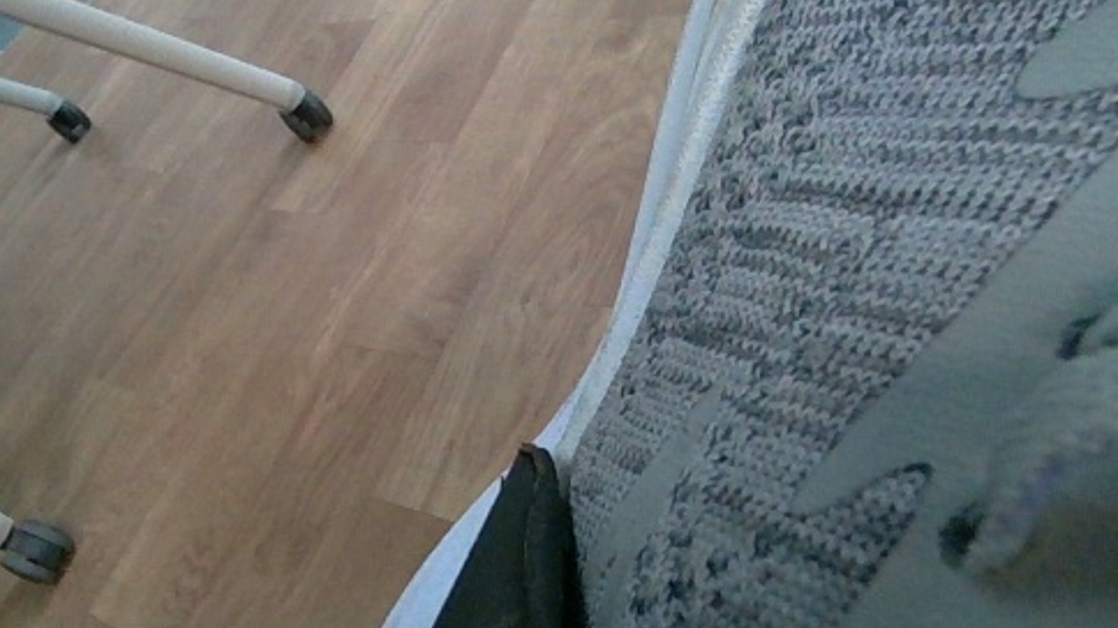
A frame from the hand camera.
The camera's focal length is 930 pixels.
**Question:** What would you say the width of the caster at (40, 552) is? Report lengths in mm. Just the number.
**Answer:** 53

